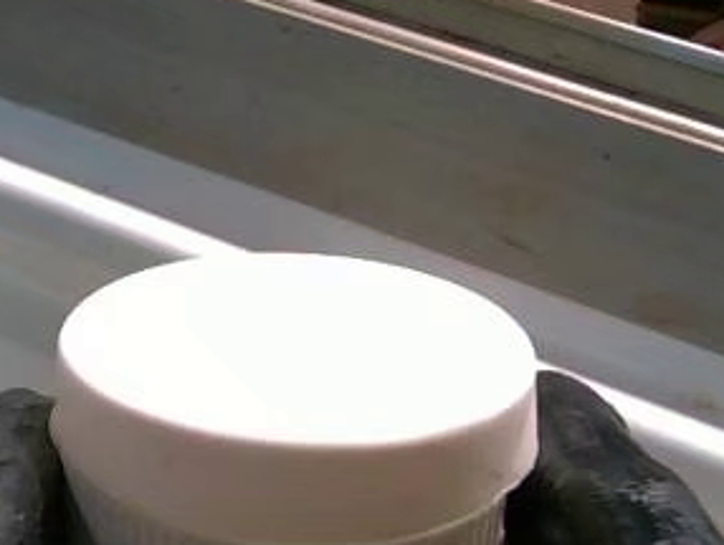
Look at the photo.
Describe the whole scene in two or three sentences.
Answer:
A round container with a smooth white lid is held between two dark gripper fingers at the bottom of the view. Behind it are grey surfaces crossed by bright, shiny diagonal strips. Light glares strongly off the top of the lid.
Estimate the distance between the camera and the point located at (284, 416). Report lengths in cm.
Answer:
6.8 centimeters.
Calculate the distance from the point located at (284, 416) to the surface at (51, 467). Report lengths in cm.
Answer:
2.1 centimeters.
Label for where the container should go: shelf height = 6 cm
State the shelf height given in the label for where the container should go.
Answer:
The shelf height given is 6 cm.
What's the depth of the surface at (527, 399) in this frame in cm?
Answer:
7.5 centimeters.
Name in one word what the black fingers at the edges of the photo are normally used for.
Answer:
Gripping
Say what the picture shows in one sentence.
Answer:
The picture shows a white-lidded round container gripped between two black fingers in front of a grey surface with shiny diagonal edges.
